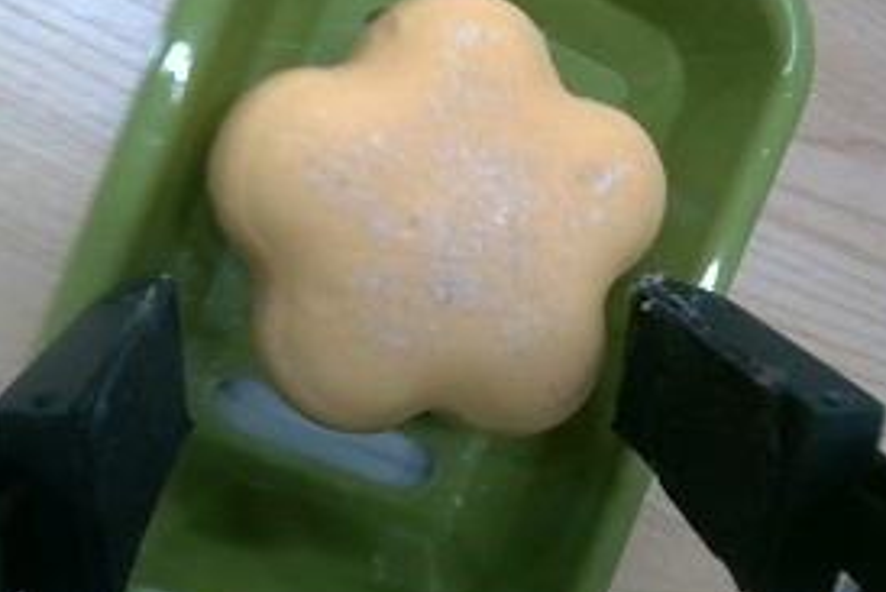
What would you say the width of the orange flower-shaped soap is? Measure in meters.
0.048 meters
